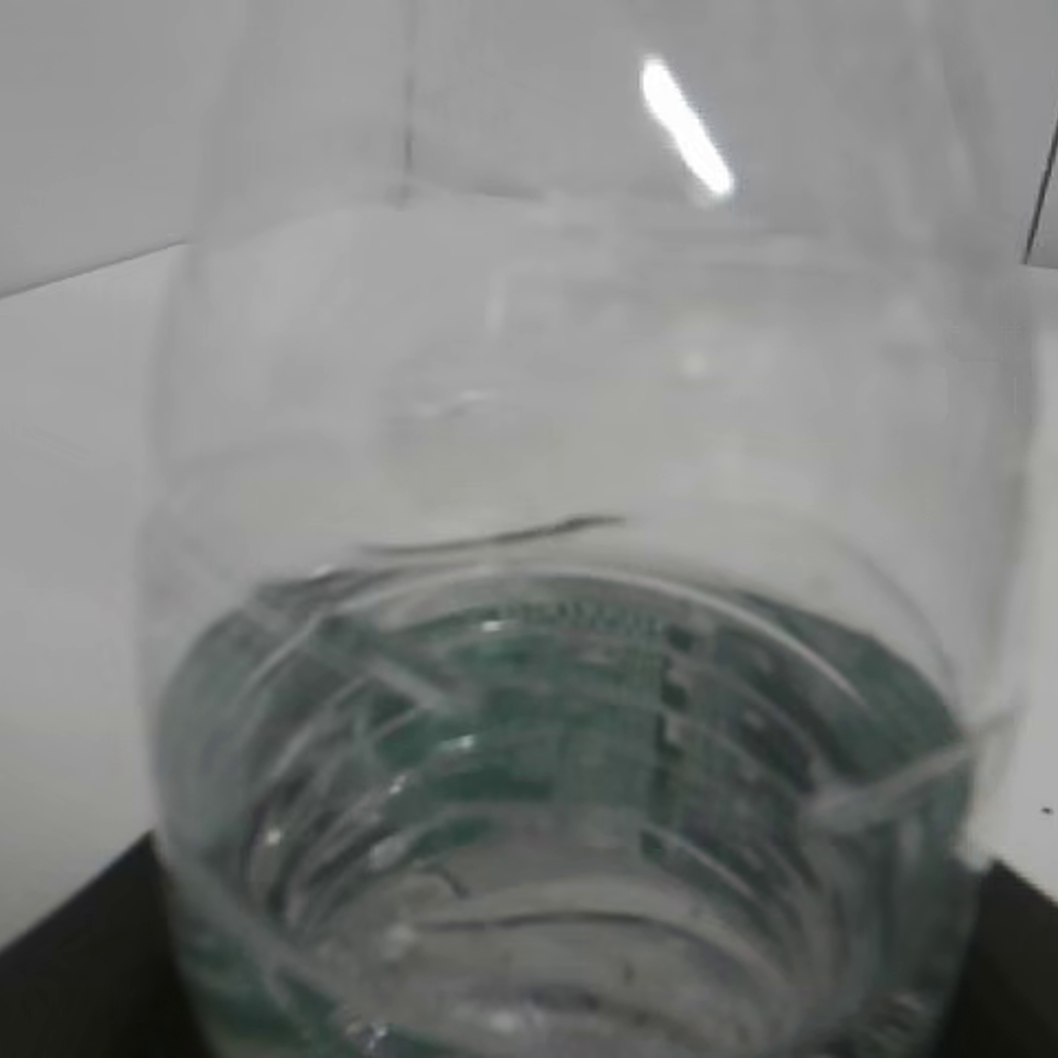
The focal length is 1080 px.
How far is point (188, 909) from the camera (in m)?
0.085
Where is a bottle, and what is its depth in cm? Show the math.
Pixel: (580, 541)
Endpoints: (148, 529), (1023, 529)
Size in pixels = 1023 − 148 = 875 px
Actual size ≈ 25.3 cm
Distance from the camera = focal length × actual size ÷ size in pixels = 1080 × 25.3 ÷ 875 = 31.2 cm
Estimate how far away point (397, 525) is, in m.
0.303
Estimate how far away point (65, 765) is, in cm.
21.1
